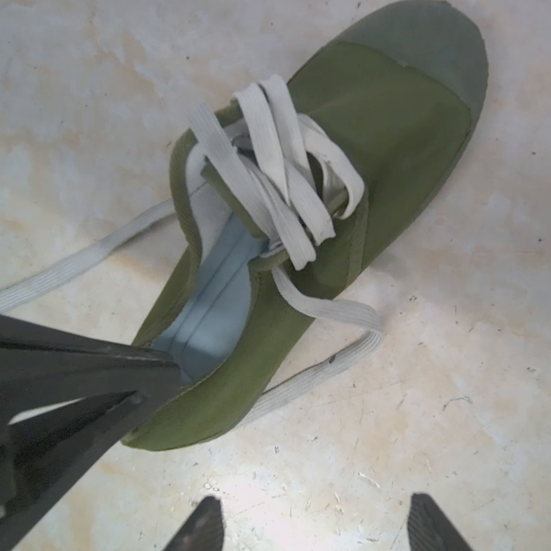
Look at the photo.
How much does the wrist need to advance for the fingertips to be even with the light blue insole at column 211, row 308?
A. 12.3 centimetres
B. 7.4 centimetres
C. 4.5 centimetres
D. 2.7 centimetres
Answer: B
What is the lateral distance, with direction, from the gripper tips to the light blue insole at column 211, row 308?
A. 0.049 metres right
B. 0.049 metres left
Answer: B
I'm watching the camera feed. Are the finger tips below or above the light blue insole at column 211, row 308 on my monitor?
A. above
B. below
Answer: B
